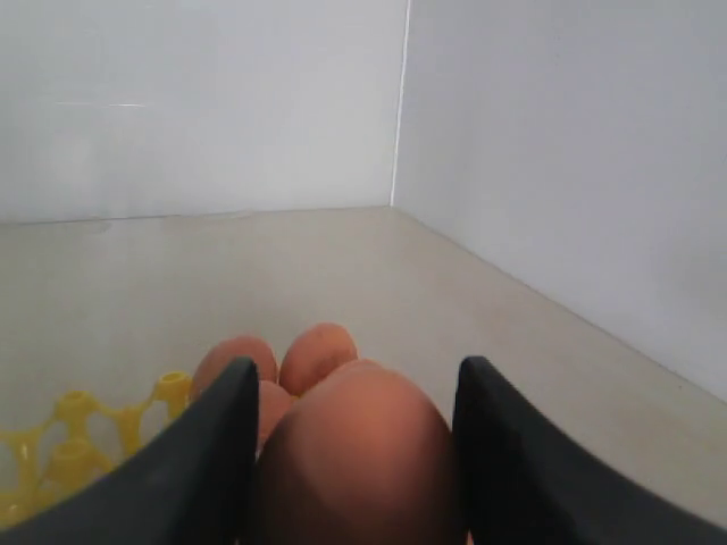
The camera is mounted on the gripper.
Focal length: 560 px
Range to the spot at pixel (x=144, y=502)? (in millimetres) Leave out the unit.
69
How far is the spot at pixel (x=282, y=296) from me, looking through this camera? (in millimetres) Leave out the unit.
525
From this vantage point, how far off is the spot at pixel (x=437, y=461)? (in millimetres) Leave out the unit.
100
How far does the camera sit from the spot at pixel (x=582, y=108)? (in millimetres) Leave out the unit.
499
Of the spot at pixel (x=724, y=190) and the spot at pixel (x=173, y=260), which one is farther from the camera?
spot at pixel (x=173, y=260)
